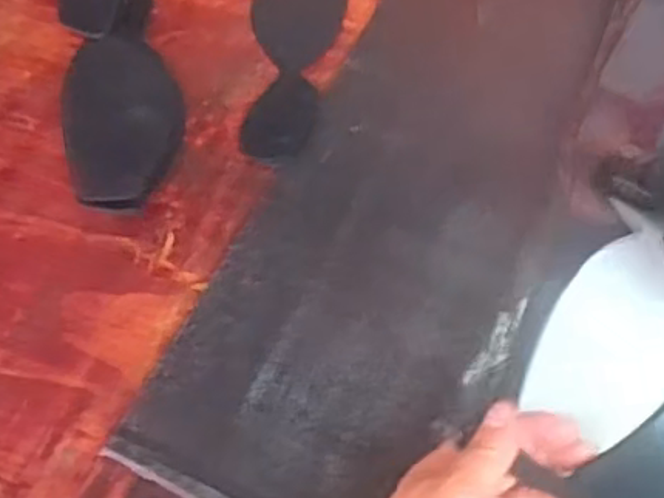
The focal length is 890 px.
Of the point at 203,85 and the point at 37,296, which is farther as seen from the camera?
the point at 203,85

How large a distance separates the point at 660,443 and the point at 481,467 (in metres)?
0.08

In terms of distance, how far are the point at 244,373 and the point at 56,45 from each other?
0.26 m

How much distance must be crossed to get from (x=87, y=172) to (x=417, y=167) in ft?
0.64

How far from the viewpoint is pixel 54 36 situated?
23.19 inches

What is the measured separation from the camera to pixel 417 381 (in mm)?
468

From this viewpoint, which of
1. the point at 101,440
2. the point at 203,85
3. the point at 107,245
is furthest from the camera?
the point at 203,85

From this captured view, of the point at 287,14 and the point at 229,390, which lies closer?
the point at 229,390

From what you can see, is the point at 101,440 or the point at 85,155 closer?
the point at 101,440

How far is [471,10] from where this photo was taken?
0.60 m

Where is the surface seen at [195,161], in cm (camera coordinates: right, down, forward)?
(-8.3, -5.3, 54.4)

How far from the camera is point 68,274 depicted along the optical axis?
507mm

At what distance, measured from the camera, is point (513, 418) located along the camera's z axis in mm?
388

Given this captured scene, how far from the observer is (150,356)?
0.49 metres

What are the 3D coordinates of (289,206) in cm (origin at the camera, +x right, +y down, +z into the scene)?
(-2.5, -2.5, 52.7)

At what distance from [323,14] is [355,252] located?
185 millimetres

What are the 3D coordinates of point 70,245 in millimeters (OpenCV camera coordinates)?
(-149, -2, 513)

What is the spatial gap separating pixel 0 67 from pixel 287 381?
28.4 cm

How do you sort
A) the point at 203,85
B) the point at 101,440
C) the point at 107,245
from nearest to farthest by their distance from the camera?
1. the point at 101,440
2. the point at 107,245
3. the point at 203,85

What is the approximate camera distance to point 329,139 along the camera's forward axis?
0.55 meters

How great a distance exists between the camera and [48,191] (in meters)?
0.53

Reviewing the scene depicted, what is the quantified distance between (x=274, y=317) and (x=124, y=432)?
9.8cm

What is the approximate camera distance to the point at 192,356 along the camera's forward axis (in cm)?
47.9
